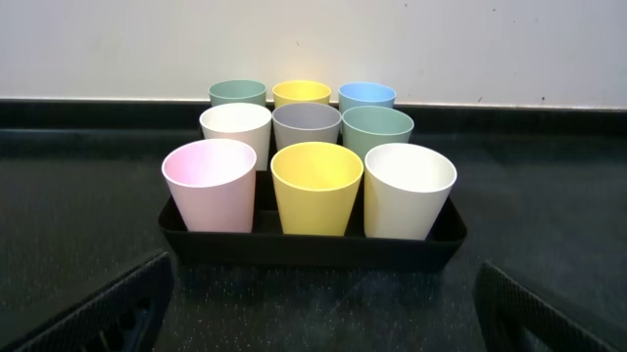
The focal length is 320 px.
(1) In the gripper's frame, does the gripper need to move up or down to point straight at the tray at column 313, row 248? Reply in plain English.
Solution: Go down.
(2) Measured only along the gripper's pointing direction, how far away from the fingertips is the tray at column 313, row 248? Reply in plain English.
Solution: About 13.9 centimetres along the axis.
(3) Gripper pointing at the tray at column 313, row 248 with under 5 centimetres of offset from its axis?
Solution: no
